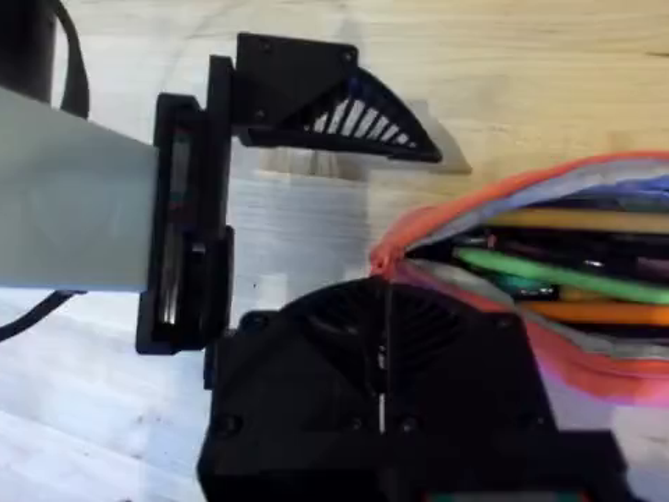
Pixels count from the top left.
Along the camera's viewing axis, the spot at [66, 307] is 42.9 centimetres out.
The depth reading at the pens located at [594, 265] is 24.1 centimetres.
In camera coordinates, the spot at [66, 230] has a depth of 16.1 centimetres.
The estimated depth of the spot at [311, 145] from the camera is 24.9 centimetres.
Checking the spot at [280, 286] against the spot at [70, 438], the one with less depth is the spot at [280, 286].
